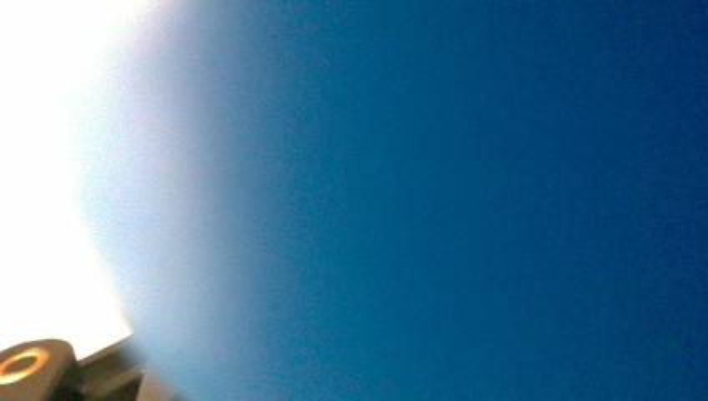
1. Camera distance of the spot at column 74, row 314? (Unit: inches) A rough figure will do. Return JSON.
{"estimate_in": 11}
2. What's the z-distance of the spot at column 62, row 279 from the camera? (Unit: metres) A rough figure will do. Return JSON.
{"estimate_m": 0.29}
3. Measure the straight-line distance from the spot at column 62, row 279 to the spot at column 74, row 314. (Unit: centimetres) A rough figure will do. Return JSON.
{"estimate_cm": 3}
